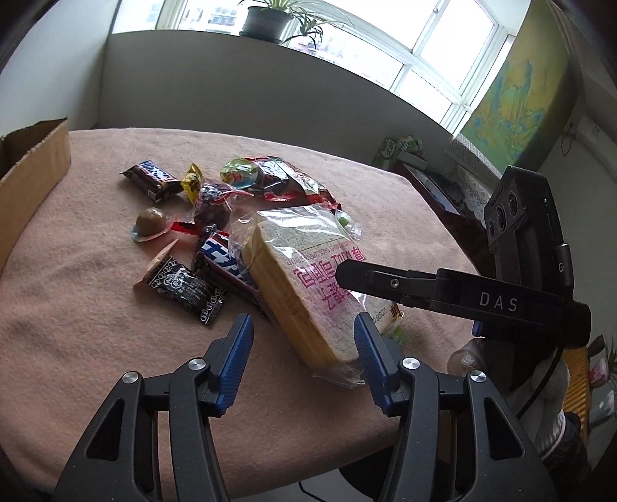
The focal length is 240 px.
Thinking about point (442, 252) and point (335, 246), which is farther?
point (442, 252)

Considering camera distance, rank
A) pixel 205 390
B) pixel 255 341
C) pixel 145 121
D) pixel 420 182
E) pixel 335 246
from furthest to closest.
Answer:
pixel 420 182
pixel 145 121
pixel 335 246
pixel 255 341
pixel 205 390

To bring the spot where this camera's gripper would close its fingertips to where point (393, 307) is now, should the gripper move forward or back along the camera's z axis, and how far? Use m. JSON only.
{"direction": "forward", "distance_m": 0.023}

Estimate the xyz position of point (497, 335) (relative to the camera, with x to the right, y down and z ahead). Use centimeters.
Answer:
(11.5, 4.7, 10.0)

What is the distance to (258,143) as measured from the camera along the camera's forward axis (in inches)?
13.23

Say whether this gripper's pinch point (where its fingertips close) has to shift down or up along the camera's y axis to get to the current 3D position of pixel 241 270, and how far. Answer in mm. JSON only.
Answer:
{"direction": "up", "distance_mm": 26}

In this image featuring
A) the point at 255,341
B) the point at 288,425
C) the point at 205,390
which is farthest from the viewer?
the point at 255,341

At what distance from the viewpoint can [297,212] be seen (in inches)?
6.61

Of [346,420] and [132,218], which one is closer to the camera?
[346,420]

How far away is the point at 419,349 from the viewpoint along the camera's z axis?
0.18 metres

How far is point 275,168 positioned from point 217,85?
57.3 cm

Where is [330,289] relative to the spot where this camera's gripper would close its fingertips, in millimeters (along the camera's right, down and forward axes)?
(16, -16, 8)

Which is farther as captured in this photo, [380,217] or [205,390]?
[380,217]

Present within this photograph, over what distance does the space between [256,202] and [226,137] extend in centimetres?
16.5

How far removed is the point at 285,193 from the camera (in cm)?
23.8

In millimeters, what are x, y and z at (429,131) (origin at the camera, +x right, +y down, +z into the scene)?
(577, -573, 870)

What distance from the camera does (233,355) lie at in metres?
0.09

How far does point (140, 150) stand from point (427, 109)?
6.895 feet

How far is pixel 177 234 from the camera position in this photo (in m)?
0.17

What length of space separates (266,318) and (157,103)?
0.76 m

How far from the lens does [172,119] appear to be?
1.900 feet

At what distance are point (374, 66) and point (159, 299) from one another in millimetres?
1806

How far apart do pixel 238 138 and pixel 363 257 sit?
0.924 feet

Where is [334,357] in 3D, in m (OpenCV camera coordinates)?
(0.016, 0.053, 0.116)

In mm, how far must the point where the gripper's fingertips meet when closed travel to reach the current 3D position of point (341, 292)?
28

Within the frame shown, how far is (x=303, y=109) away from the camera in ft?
2.29

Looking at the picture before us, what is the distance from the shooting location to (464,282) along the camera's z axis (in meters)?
0.08
